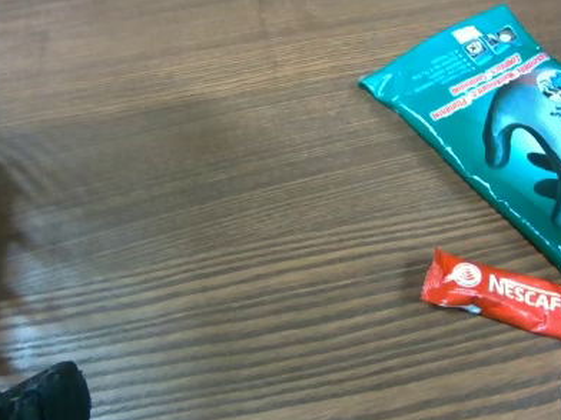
Q1. How long would a straight line from the point at x=368, y=32 to the point at x=398, y=215 be? I need it in centimetres. A rough figure will do. Spell it out.
A1. Sixteen centimetres.

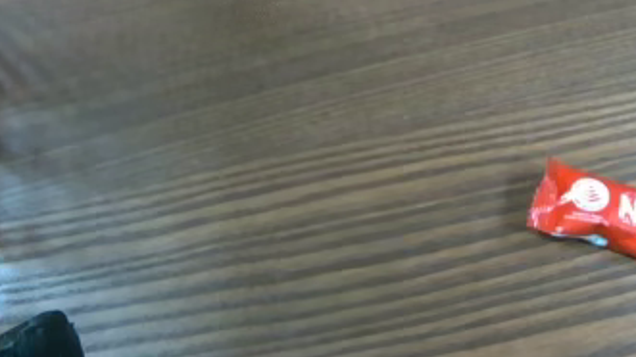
Q2. How long would a straight line from the point at x=291, y=325 to the point at x=210, y=258 be? I need it in centimetres. A rough figure will do. Spell it out.
A2. Four centimetres.

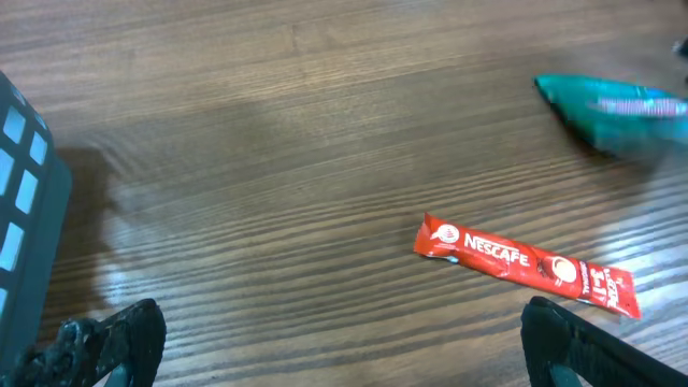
Q3. How long would a straight line from the point at x=547, y=201 to the point at x=568, y=343 be? I need it in centimetres. A rough figure will do. Spell it out.
A3. Twenty-four centimetres.

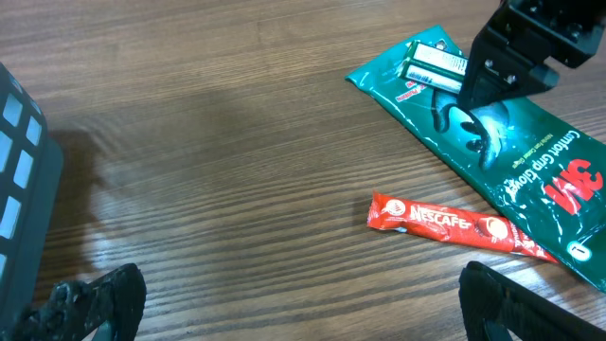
Q4. How long would a straight line from the point at x=440, y=304 to the point at x=393, y=167 be? I need it in centimetres. A rough figure will do. Spell it out.
A4. Twelve centimetres.

